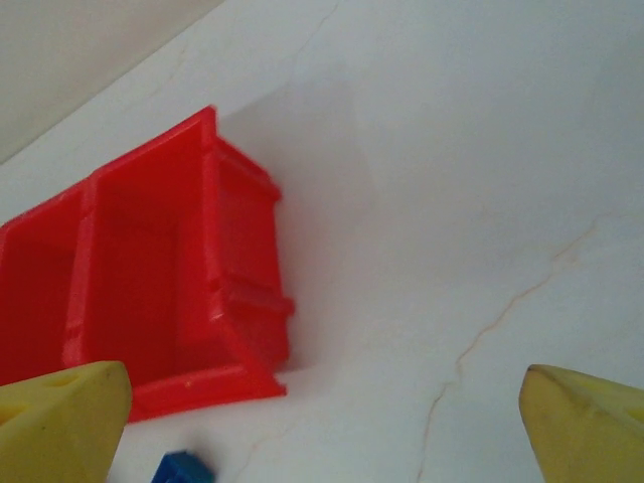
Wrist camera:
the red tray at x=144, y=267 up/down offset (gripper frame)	Down by 3.2 inches
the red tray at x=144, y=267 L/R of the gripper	Left
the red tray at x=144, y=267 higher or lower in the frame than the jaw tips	Higher
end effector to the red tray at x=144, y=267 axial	7.5 inches
